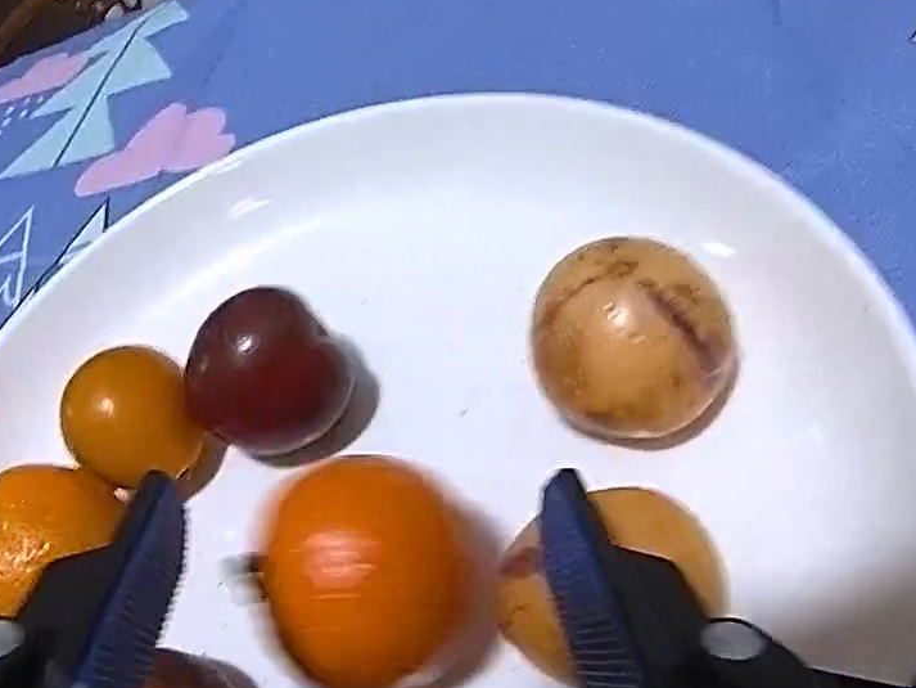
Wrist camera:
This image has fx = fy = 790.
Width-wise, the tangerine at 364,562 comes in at 3.5 cm.
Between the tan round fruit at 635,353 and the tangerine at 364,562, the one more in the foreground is the tangerine.
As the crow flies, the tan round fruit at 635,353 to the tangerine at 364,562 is 6.4 cm.
